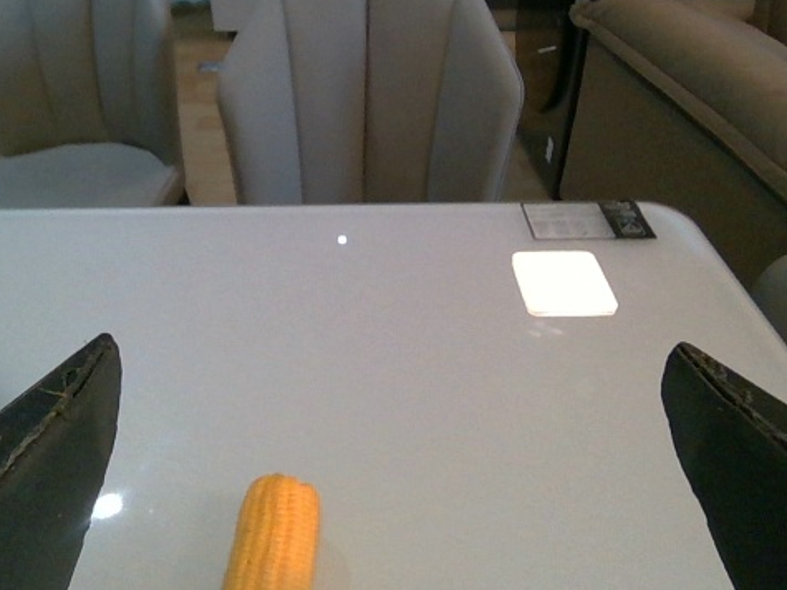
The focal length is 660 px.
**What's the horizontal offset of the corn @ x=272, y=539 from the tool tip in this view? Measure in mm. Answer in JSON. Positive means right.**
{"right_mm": -46}

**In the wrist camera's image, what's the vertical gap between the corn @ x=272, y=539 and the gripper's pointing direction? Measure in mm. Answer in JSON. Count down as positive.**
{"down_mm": 282}

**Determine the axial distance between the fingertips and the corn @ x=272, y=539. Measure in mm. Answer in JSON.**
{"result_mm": 158}

